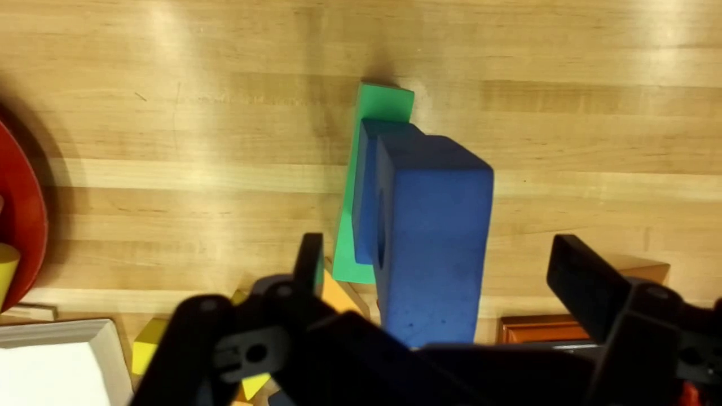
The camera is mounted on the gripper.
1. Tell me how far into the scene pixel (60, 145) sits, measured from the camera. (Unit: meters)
0.358 m
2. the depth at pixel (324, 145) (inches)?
14.4 in
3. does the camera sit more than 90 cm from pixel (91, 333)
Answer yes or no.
no
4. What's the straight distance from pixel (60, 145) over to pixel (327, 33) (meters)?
0.250 m
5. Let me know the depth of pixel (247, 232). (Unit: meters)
0.389 m
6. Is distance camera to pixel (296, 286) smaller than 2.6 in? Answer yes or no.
no
